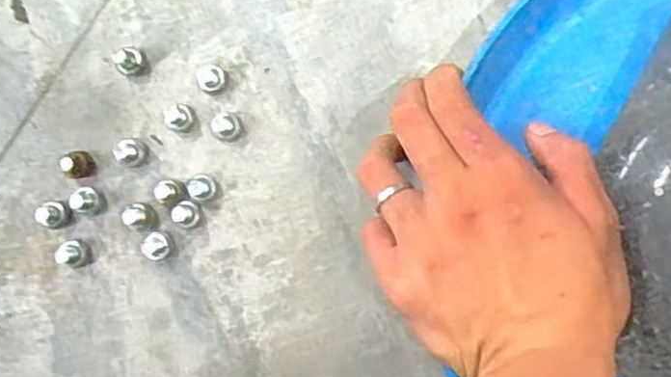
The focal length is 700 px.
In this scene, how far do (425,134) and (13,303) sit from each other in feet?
0.767

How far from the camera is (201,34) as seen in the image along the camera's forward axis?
355 millimetres

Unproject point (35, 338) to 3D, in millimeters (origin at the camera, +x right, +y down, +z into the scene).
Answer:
(-157, 79, 365)

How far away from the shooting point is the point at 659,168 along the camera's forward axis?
29.8cm

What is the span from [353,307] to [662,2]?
0.201m

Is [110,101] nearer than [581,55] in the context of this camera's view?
No

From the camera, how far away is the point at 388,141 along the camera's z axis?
0.306m

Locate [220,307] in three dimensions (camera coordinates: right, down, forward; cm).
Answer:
(-5.8, 6.0, 35.3)

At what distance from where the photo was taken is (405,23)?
0.342 metres

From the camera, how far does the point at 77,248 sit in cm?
35.7

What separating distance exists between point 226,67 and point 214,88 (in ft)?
0.038

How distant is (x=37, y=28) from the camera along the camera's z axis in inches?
14.46

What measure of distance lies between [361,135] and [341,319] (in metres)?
0.091

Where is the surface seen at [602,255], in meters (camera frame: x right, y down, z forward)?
(0.105, 0.026, 0.278)

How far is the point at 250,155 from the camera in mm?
350

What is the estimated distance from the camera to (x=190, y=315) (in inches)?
14.01

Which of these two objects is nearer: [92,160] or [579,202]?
[579,202]

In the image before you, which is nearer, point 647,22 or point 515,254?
point 515,254

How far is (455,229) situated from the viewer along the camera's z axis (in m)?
0.286

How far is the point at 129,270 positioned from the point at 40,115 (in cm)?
9.3

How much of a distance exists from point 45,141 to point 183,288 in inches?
4.18

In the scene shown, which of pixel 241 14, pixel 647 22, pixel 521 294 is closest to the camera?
pixel 521 294

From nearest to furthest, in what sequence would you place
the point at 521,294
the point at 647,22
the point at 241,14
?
the point at 521,294, the point at 647,22, the point at 241,14
